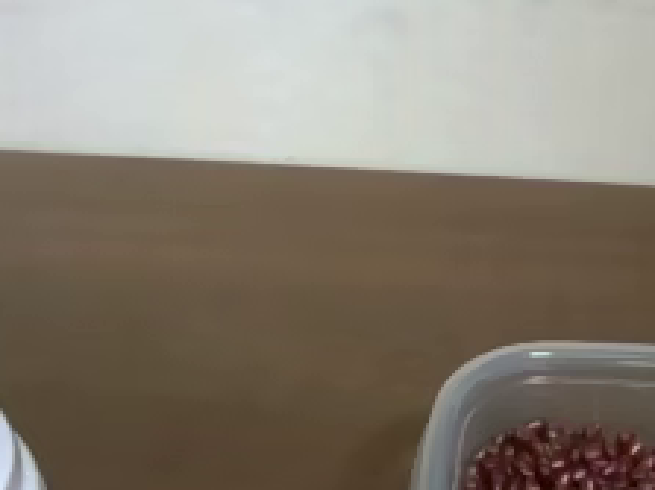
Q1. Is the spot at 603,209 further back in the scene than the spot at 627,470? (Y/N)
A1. Y

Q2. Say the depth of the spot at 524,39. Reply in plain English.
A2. Estimated at 0.572 m.

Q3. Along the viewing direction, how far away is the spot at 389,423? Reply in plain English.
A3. I'd estimate 0.396 m.

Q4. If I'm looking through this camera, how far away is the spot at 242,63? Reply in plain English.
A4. I'd estimate 0.620 m.

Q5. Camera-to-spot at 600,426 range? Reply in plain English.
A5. Maybe 0.305 m.

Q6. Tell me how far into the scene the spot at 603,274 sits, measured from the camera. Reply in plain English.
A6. I'd estimate 0.499 m.

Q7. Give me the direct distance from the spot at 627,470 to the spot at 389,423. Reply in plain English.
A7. roughly 0.129 m

